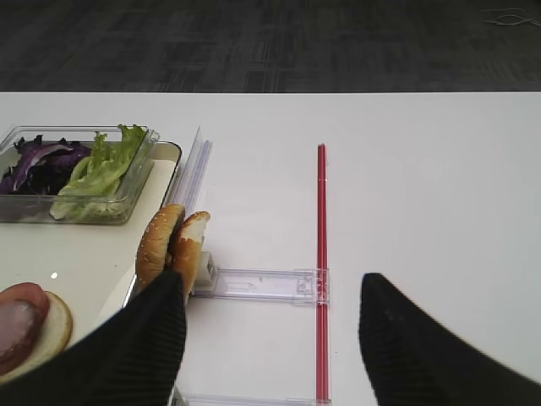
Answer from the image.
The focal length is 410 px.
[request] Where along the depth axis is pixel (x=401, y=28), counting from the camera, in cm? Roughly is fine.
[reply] Depth: 215 cm.
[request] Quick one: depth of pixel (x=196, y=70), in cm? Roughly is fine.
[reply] Its depth is about 193 cm.
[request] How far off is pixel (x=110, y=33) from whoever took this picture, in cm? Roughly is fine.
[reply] The depth is 227 cm.
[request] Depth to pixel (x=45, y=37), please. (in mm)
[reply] Close to 2260 mm.
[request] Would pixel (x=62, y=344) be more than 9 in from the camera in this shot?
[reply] yes
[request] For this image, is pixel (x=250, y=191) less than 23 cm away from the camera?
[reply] no
